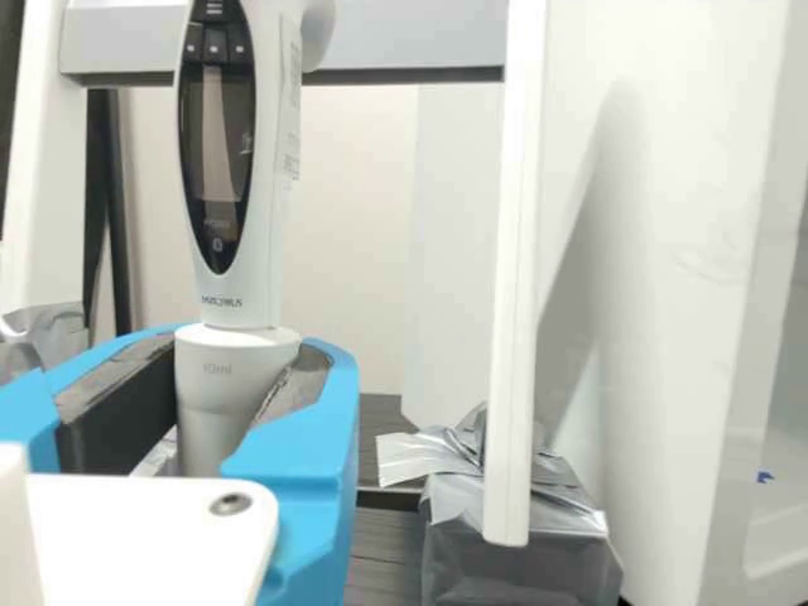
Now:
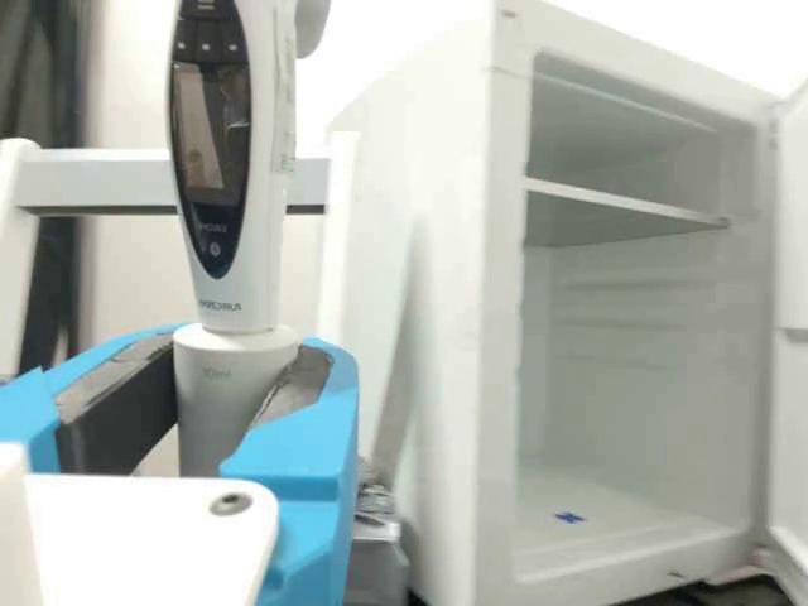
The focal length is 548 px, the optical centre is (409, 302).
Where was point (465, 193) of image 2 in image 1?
[733, 42]
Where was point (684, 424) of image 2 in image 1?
out of view
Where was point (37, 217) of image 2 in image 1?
[84, 90]
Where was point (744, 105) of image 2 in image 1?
out of view
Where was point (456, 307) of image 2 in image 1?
[696, 220]
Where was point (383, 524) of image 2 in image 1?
[583, 510]
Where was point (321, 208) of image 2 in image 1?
[498, 72]
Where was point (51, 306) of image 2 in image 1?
[92, 207]
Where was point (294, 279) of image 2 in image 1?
[354, 178]
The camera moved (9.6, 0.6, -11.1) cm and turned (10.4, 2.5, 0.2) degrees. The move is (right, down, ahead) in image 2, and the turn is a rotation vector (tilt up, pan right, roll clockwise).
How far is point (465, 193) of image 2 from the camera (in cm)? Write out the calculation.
Same point in image 1: (733, 42)
Lens distortion: small
Without the rotation = (733, 42) rotated by (-10.4, -2.5, -0.2) degrees = (682, 159)
Parallax in x = 682 − 465 = 217 px
Pixels from centre = 682 − 409 = 273 px
Depth = (focal length × move right − pixels from centre × move ahead) / parallax = (548 × 9.6 − 273 × (-11.1)) / 217 = (5260.8 − (-3030.3)) / 217 = 8291.1 / 217 = 38.2 cm
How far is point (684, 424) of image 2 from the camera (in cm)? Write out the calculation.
Same point in image 1: out of view, so can't triangulate
Depth ≈ 54.8 cm
